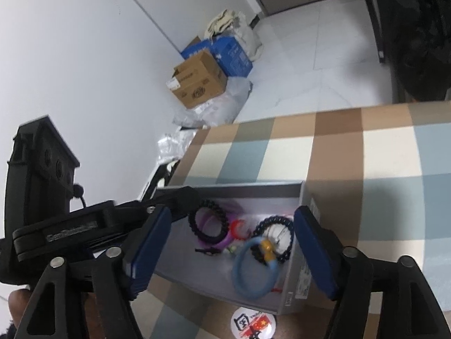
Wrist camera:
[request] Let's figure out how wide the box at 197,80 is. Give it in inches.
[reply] 11.3 in.
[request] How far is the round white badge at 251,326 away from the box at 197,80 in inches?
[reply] 42.4 in.
